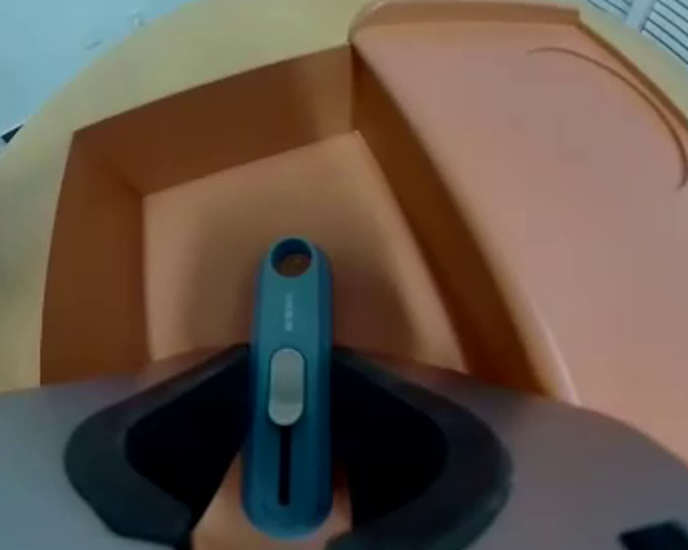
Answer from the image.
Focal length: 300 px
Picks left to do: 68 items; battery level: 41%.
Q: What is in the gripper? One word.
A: Cutter
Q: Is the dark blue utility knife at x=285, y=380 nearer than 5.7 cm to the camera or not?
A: no
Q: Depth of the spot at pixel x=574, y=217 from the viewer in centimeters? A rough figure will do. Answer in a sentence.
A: The depth is 8 cm.
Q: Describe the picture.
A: A gripper with dark fingers holds a blue utility knife over an open, empty cardboard box on a yellowish surface.
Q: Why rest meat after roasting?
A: Resting lets the juices settle back through the meat so it stays moist when sliced.
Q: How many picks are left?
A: There are 68 items left to pick.
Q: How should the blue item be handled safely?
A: Keep the blade retracted.
